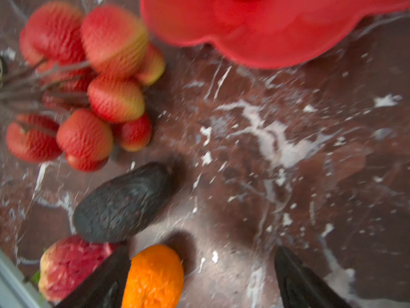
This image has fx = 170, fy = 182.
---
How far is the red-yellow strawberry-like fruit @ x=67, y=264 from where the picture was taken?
14.4 centimeters
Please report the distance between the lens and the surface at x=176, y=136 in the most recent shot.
17.6 centimeters
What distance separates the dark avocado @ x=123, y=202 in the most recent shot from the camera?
13.1 centimeters
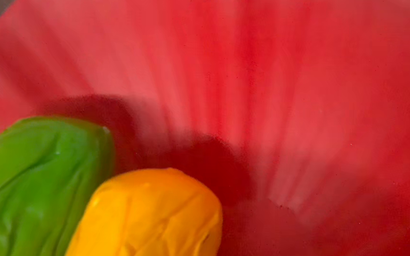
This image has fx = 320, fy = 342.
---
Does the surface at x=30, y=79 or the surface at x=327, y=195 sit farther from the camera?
the surface at x=30, y=79
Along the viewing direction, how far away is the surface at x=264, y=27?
10.1 centimeters
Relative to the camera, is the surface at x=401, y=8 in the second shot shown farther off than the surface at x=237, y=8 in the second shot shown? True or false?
false
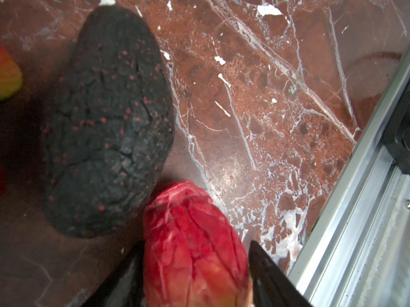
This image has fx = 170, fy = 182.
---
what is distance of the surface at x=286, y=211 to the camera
14.3 centimeters
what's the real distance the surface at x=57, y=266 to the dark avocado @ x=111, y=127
8.1 centimeters
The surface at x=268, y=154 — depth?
14.1 centimeters
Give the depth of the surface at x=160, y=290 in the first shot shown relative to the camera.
12.3 centimeters
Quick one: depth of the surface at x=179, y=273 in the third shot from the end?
13.9 centimeters
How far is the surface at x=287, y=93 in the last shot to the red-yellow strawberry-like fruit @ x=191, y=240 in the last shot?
14.1 centimeters
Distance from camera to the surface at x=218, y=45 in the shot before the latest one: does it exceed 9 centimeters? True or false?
true
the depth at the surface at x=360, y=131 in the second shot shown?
9.1 centimeters
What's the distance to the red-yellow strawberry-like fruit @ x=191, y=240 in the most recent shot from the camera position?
7.1 centimeters
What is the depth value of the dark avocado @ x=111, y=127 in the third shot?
5.5 centimeters
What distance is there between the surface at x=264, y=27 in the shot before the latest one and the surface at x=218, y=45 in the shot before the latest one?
1.7 centimeters
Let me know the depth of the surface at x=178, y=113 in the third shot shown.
11.6 centimeters
